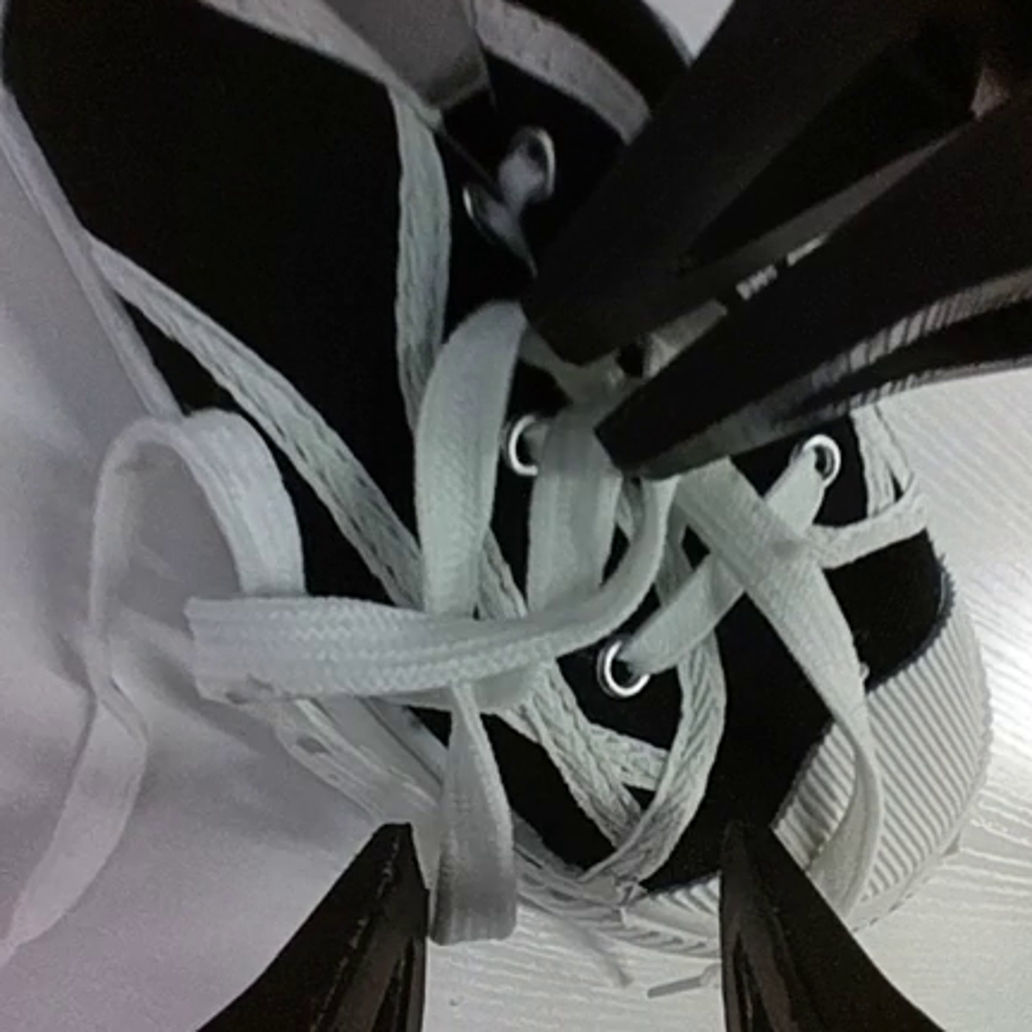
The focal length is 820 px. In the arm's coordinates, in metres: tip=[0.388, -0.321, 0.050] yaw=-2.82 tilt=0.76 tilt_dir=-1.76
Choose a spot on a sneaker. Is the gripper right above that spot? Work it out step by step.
Sneaker: pixel (514, 720)
Going straight down, the gripper lands at: (560, 855)
Offset right in the image ≈ -0.008 m
Offset up in the image ≈ 0.020 m
Image right, in the arm's axes = (cos(yaw), sin(yaw)) = (cos(-2.82), sin(-2.82)) = (-0.949, -0.316)
Image up, in the arm's axes = (-sin(yaw), cos(yaw)) = (0.316, -0.949)
Move = offset right · image right + offset up · image up = -0.008 · (-0.949, -0.316) + 0.020 · (0.316, -0.949) = (0.014, -0.016) m
Goal = tip + move = (0.388, -0.321) + (0.014, -0.016) = (0.402, -0.337) m
Length of the move = √(0.014² + (-0.016)²) = 0.021 m
Lined up (within 0.02 m)? 0.021 ≥ 0.02, so no
